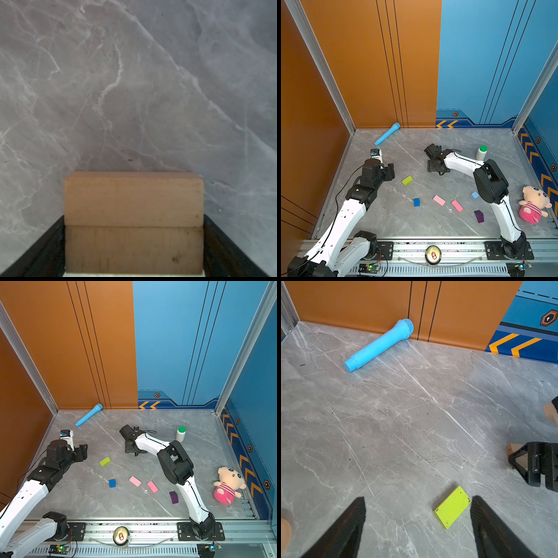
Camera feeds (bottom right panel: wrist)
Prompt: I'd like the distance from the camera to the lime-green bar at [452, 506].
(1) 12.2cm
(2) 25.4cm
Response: 2

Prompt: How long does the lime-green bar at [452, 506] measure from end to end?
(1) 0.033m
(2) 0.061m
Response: 2

